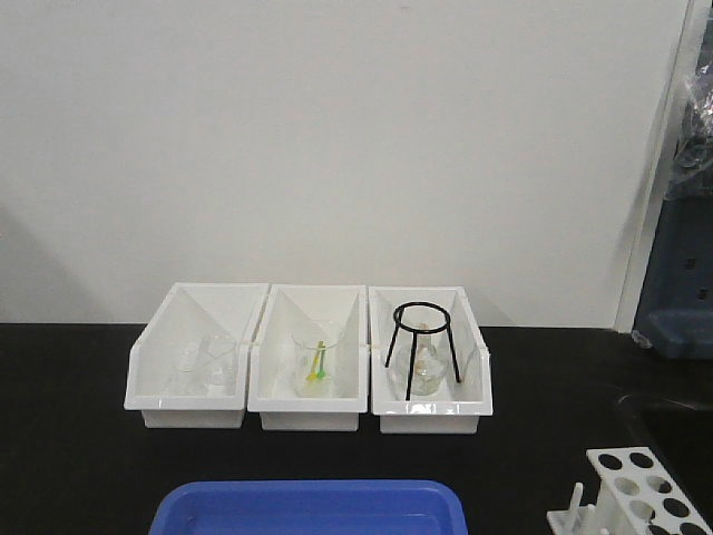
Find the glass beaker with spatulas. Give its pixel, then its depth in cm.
(315, 371), 81.9 cm
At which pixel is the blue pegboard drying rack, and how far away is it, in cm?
(674, 319), 92.1 cm
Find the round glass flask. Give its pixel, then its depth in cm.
(430, 350), 80.8 cm
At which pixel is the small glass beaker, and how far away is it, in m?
(198, 362), 0.875 m
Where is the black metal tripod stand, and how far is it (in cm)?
(430, 303), 88.2 cm
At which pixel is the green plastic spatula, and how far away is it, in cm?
(321, 373), 83.0 cm
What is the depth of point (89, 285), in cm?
97.4
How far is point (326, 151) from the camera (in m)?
0.866
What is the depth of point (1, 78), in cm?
81.7
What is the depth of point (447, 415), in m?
0.717
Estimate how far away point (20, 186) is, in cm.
89.2
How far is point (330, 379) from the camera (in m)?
0.839
